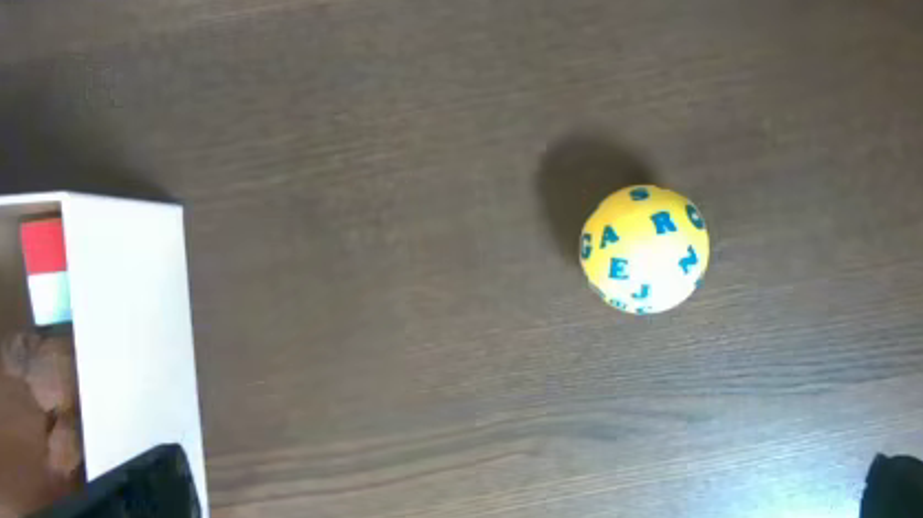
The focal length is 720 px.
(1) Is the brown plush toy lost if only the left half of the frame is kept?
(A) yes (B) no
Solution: (B) no
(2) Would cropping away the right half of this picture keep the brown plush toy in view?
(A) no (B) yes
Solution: (B) yes
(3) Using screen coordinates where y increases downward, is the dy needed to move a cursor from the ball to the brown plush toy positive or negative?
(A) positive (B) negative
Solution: (A) positive
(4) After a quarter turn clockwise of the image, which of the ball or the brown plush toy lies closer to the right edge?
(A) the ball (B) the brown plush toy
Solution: (A) the ball
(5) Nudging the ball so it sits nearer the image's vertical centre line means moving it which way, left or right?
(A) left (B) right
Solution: (A) left
